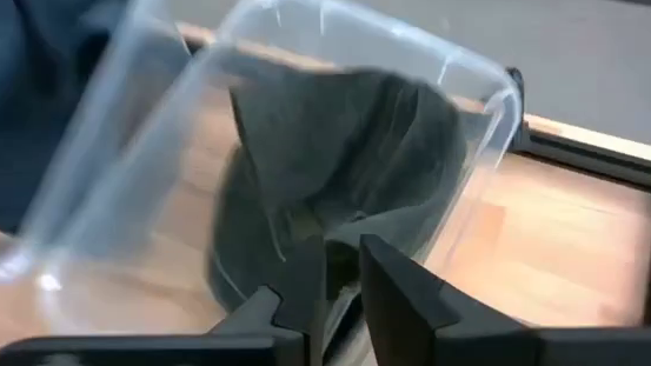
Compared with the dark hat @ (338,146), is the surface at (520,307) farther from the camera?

yes

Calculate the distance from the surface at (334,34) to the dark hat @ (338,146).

7.7 cm

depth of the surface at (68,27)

31.3 cm

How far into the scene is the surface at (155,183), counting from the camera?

36.1 cm

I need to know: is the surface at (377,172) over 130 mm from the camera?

yes

